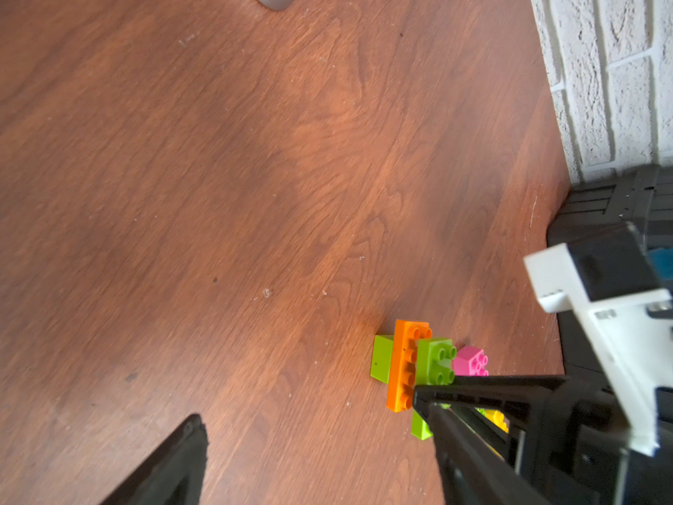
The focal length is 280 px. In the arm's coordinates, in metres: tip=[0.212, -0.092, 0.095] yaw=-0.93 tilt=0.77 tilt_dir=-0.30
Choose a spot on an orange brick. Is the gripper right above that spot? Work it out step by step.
Orange brick: pixel (404, 366)
Going straight down, the gripper lands at: (229, 347)
Error right in the image: about 0.121 m
Error up in the image: about -0.030 m
Image right, in the arm's axes = (cos(yaw), sin(yaw)) = (cos(-0.93), sin(-0.93)) = (0.598, -0.802)
Image up, in the arm's axes = (-sin(yaw), cos(yaw)) = (0.802, 0.598)
Move = error right * image right + error up * image up = 0.121 * (0.598, -0.802) + (-0.030) * (0.802, 0.598) = (0.048, -0.115) m
Target = tip + move = (0.212, -0.092) + (0.048, -0.115) = (0.260, -0.207) m
Length of the move = sqrt(0.048^2 + (-0.115)^2) = 0.125 m
Lined up (within 0.02 m)? 0.125 >= 0.02, so no
